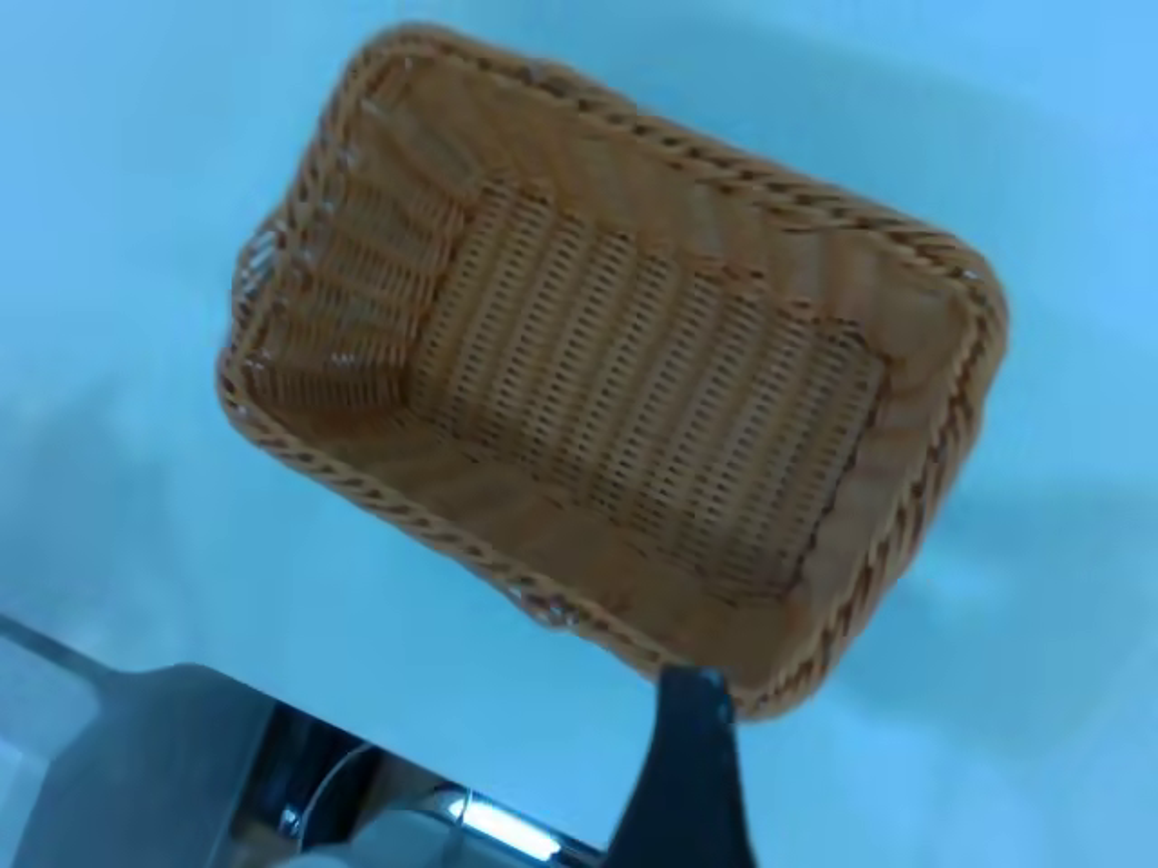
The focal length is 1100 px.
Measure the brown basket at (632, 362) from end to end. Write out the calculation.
Actual size: about 31.5 cm
Edge pixels: (286, 194), (931, 522)
Size in pixels = sqrt((931 - 286)^2 + (522 - 194)^2) = 724 px
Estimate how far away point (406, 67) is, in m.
0.493
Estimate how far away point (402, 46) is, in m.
0.482
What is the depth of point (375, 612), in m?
0.613
